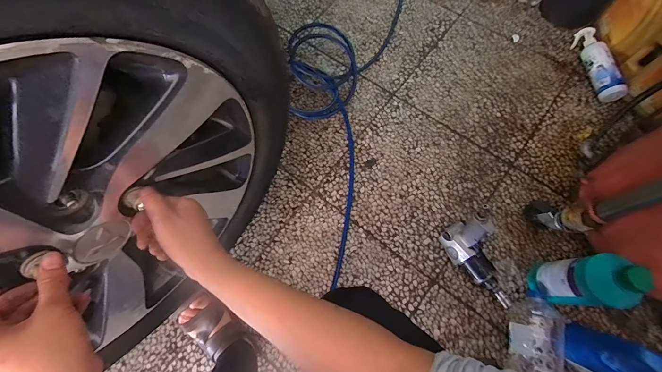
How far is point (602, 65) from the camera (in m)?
0.90
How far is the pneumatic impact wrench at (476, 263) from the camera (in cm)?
69.7
